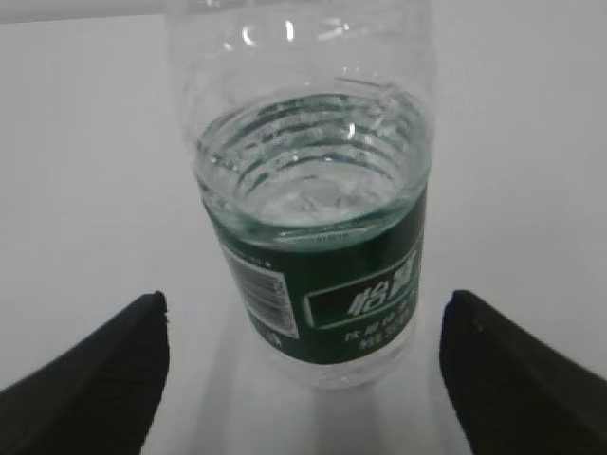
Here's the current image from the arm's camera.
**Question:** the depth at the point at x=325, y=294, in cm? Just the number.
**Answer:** 10.6

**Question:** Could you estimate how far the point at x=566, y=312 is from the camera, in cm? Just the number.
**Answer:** 17.0

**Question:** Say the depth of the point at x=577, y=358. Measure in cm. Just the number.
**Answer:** 15.7

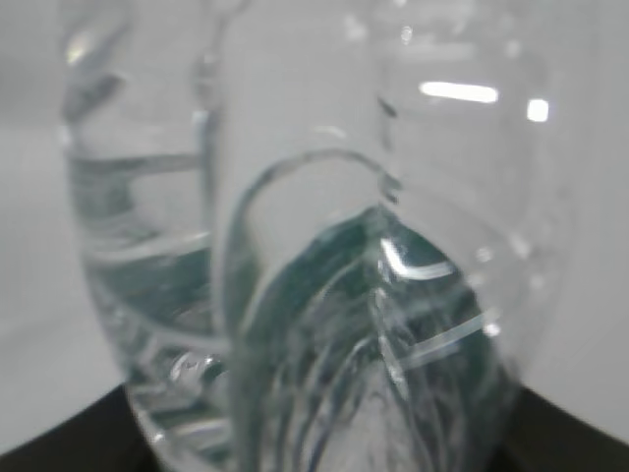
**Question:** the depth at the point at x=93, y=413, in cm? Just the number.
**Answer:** 7.3

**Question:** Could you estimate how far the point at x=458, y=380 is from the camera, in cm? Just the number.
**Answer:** 8.2

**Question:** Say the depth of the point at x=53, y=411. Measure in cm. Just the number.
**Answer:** 22.1

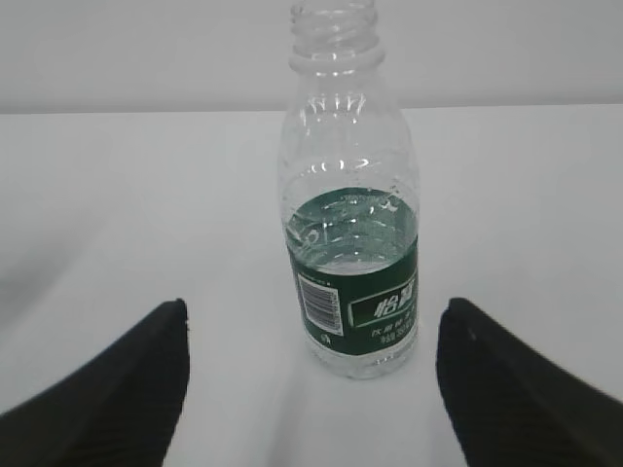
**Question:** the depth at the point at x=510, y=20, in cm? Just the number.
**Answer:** 41.9

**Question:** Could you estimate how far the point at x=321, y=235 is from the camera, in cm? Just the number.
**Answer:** 19.0

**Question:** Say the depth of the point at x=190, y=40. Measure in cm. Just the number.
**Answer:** 47.5

